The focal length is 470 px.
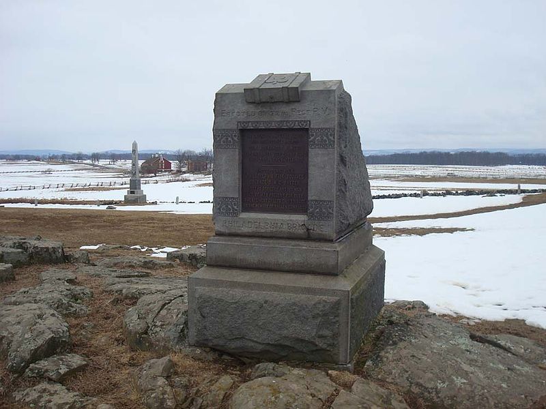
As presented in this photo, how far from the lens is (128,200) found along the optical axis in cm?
3231

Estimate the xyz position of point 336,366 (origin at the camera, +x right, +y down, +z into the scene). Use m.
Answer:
(0.58, 1.50, 4.31)

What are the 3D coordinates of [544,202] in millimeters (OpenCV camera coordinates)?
(14395, -91, 24781)

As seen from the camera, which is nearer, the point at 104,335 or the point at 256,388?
the point at 256,388

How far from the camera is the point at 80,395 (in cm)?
376

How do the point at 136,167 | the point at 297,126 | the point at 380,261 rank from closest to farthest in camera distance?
1. the point at 297,126
2. the point at 380,261
3. the point at 136,167

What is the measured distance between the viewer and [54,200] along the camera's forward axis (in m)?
33.2

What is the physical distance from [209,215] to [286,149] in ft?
62.6

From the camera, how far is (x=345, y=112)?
4.54 metres

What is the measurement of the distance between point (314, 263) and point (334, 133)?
1.25 m

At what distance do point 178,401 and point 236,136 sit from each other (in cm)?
250

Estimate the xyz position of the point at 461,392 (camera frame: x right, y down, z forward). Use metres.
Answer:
(1.57, 1.56, 3.88)

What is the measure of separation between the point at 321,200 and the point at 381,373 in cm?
167

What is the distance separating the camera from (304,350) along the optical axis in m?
4.39

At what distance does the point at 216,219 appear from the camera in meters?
4.85

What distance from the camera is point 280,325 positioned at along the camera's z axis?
4.39m

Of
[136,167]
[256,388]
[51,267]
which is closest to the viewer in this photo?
[256,388]

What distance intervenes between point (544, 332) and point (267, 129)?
475 cm

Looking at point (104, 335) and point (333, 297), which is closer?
point (333, 297)

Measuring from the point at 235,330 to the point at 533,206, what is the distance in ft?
69.7

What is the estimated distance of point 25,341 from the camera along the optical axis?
4.22 metres

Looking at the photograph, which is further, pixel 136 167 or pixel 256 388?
pixel 136 167

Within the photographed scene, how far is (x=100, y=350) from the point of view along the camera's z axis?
4684 mm
